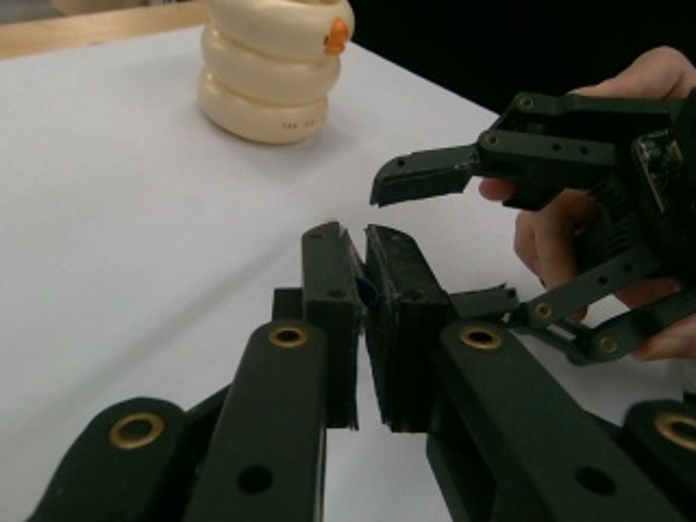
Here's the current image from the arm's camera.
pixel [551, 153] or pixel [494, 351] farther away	Pixel [551, 153].
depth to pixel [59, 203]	9.7 in.
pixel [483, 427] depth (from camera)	2.4 in.
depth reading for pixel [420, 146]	16.5 in.
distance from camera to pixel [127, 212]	10.1 in.
